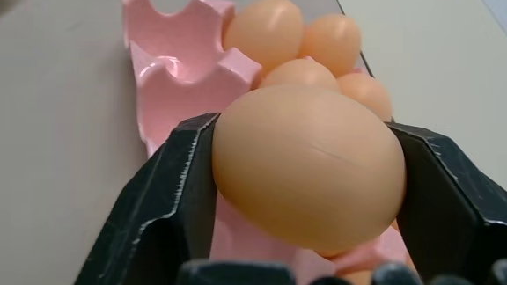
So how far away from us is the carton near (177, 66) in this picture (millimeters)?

173 millimeters

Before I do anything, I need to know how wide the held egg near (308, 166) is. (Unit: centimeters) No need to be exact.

5 centimeters

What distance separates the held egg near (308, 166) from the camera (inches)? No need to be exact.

3 inches

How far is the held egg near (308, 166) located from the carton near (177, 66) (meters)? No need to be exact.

0.12 meters

